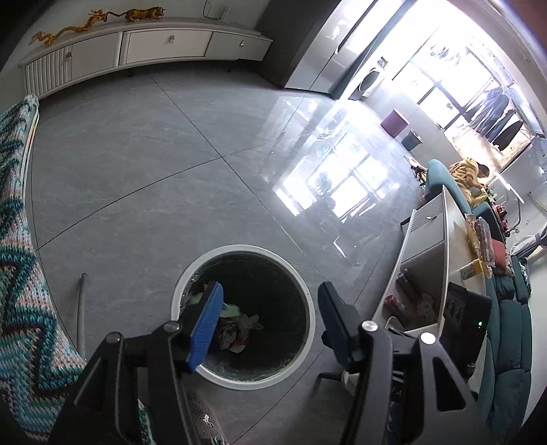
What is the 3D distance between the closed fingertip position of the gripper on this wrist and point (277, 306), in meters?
0.319

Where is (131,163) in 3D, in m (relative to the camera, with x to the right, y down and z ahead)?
(-0.510, -0.247, 0.622)

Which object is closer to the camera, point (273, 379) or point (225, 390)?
point (273, 379)

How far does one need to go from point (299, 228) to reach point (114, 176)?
72.8 cm

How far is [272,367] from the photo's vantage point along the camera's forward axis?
0.314 m

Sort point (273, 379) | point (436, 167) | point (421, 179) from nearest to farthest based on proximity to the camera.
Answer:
point (273, 379)
point (436, 167)
point (421, 179)

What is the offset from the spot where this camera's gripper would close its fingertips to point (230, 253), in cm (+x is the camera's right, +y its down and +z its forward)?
(-6.8, 0.4, 22.1)

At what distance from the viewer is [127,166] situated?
608 millimetres

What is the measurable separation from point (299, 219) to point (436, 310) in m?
0.678

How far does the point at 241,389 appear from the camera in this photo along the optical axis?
24.4cm

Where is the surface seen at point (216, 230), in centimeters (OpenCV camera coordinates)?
(-17.1, -0.1, 65.5)

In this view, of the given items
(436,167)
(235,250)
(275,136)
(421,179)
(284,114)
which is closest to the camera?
(235,250)

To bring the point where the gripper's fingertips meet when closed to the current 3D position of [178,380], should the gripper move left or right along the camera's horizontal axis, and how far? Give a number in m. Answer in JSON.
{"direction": "left", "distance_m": 0.030}

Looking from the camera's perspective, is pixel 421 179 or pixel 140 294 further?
pixel 421 179

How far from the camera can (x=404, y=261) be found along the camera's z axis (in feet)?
2.488

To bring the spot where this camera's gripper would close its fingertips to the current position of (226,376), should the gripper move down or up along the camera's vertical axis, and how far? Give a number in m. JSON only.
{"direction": "down", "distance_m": 0.193}

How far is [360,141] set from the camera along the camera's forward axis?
65.00 inches

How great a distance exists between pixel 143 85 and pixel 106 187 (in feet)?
2.640

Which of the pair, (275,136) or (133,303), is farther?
(275,136)

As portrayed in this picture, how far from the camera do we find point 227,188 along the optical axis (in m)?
0.752

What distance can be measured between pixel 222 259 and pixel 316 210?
0.638m

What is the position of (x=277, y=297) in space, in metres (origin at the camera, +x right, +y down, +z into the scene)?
(0.014, 0.138, 0.417)

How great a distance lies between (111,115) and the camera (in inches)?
26.23

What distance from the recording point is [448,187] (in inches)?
48.93

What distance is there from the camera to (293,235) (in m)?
0.783

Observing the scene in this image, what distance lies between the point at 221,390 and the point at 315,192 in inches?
34.48

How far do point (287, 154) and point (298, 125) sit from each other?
393 mm
